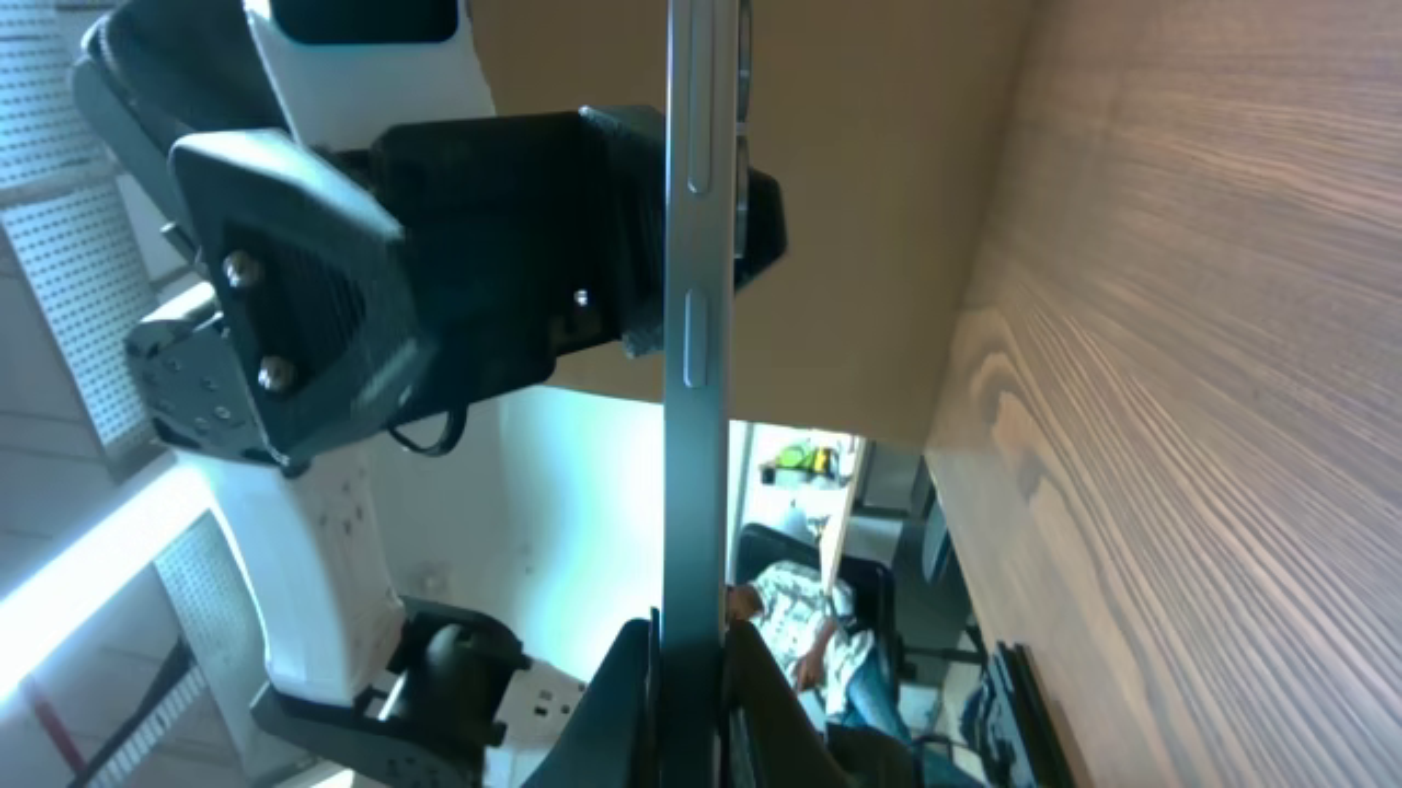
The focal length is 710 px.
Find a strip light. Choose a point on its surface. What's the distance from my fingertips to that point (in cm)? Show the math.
Where the fingertips would meet: pixel (692, 652), depth: about 9.5 cm
Strip light: pixel (84, 576), depth: about 168.4 cm
Ahead = object depth - fingertip depth = 168.4 - 9.5 = 158.9 cm
Right of the fingertips: about -146.1 cm
Down from the fingertips: about 40.8 cm
Distance = sqrt(ahead^2 + right^2 + down^2) = sqrt(158.9^2 + (-146.1)^2 + 40.8^2) = 219.7 cm
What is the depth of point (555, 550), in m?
2.955
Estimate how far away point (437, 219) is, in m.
0.167
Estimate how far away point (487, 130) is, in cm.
17.1
